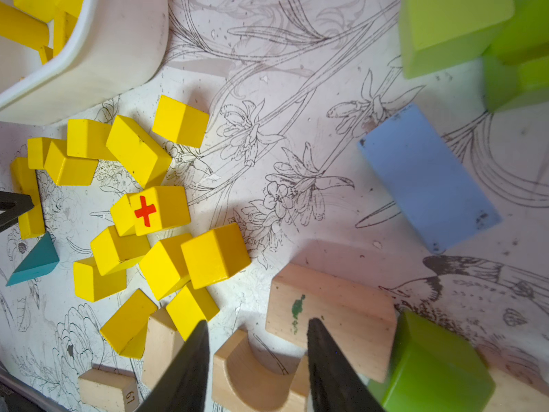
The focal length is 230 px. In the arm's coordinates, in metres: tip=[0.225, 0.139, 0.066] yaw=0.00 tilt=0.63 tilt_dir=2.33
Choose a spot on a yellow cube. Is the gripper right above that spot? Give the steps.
Yellow cube: at (216, 255)
Spot straight below the gripper: (285, 303)
Offset right in the image ≈ -0.043 m
Offset up in the image ≈ 0.020 m
Image right, in the arm's axes = (cos(yaw), sin(yaw)) = (cos(0.00), sin(0.00)) = (1.000, 0.000)
Image up, in the arm's axes = (-sin(yaw), cos(yaw)) = (0.000, 1.000)
Move = offset right × image right + offset up × image up = -0.043 × (1.000, 0.000) + 0.020 × (0.000, 1.000) = (-0.043, 0.020) m
New position = tip + move = (0.225, 0.139) + (-0.043, 0.020) = (0.182, 0.159) m
Length of the move = √((-0.043)² + 0.020²) = 0.047 m
Lined up (within 0.02 m)? 0.047 ≥ 0.02, so no
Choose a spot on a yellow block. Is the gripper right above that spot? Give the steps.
Yellow block: at (131, 145)
Spot straight below the gripper: (285, 303)
Offset right in the image ≈ -0.137 m
Offset up in the image ≈ 0.091 m
Image right, in the arm's axes = (cos(yaw), sin(yaw)) = (cos(0.00), sin(0.00)) = (1.000, 0.000)
Image up, in the arm's axes = (-sin(yaw), cos(yaw)) = (0.000, 1.000)
Move = offset right × image right + offset up × image up = -0.137 × (1.000, 0.000) + 0.091 × (0.000, 1.000) = (-0.137, 0.091) m
New position = tip + move = (0.225, 0.139) + (-0.137, 0.091) = (0.088, 0.230) m
Length of the move = √((-0.137)² + 0.091²) = 0.164 m
Lined up (within 0.02 m)? 0.164 ≥ 0.02, so no
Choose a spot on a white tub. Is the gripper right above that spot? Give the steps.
White tub: at (111, 56)
Spot straight below the gripper: (285, 303)
Offset right in the image ≈ -0.117 m
Offset up in the image ≈ 0.139 m
Image right, in the arm's axes = (cos(yaw), sin(yaw)) = (cos(0.00), sin(0.00)) = (1.000, 0.000)
Image up, in the arm's axes = (-sin(yaw), cos(yaw)) = (0.000, 1.000)
Move = offset right × image right + offset up × image up = -0.117 × (1.000, 0.000) + 0.139 × (0.000, 1.000) = (-0.117, 0.139) m
New position = tip + move = (0.225, 0.139) + (-0.117, 0.139) = (0.108, 0.278) m
Length of the move = √((-0.117)² + 0.139²) = 0.182 m
Lined up (within 0.02 m)? 0.182 ≥ 0.02, so no
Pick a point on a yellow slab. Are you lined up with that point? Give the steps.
Yellow slab: at (24, 178)
Spot straight below the gripper: (285, 303)
Offset right in the image ≈ -0.334 m
Offset up in the image ≈ 0.070 m
Image right, in the arm's axes = (cos(yaw), sin(yaw)) = (cos(0.00), sin(0.00)) = (1.000, 0.000)
Image up, in the arm's axes = (-sin(yaw), cos(yaw)) = (0.000, 1.000)
Move = offset right × image right + offset up × image up = -0.334 × (1.000, 0.000) + 0.070 × (0.000, 1.000) = (-0.334, 0.070) m
New position = tip + move = (0.225, 0.139) + (-0.334, 0.070) = (-0.109, 0.209) m
Length of the move = √((-0.334)² + 0.070²) = 0.341 m
Lined up (within 0.02 m)? 0.341 ≥ 0.02, so no
